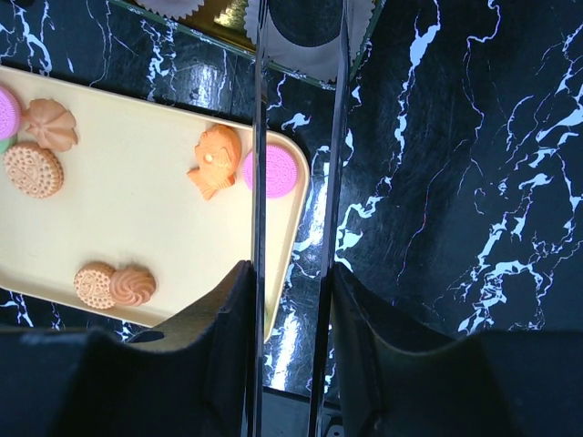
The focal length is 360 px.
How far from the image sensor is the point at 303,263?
325 millimetres

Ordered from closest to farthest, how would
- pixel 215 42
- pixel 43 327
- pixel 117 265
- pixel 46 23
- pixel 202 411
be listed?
1. pixel 202 411
2. pixel 215 42
3. pixel 46 23
4. pixel 117 265
5. pixel 43 327

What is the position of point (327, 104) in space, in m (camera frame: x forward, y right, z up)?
(0.268, 0.024, 0.089)

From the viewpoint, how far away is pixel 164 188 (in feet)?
1.011

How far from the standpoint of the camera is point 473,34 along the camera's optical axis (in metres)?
0.238

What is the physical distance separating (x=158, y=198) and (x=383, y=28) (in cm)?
22.4

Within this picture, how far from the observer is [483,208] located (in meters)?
0.286

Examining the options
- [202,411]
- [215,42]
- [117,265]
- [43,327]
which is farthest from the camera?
[43,327]

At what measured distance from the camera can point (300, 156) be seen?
273 mm

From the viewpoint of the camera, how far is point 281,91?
0.268m

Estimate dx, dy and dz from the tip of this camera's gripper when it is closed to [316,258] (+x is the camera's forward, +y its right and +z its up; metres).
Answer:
(0.172, 0.021, -0.013)

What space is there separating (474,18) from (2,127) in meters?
0.365

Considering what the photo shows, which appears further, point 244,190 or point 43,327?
point 43,327

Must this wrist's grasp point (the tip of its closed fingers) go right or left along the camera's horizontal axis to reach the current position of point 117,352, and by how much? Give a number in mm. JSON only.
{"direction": "left", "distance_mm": 18}

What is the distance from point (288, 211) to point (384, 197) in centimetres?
8.1

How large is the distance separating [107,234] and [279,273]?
167 millimetres

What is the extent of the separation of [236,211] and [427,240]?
16.5cm

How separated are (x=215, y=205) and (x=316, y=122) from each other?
0.111 metres

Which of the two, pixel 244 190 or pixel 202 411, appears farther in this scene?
pixel 244 190

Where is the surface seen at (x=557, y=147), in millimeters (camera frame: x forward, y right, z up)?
(261, 194, 55)

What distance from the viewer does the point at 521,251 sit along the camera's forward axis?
0.296 metres

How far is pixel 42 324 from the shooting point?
398 millimetres

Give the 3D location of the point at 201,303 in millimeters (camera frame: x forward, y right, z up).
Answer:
(98, -26, -22)

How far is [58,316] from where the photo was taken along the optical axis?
389 mm

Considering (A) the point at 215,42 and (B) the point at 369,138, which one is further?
(B) the point at 369,138

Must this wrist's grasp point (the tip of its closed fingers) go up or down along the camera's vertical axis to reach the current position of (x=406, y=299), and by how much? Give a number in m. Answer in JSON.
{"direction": "down", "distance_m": 0.052}

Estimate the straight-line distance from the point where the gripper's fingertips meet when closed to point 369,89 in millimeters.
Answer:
170
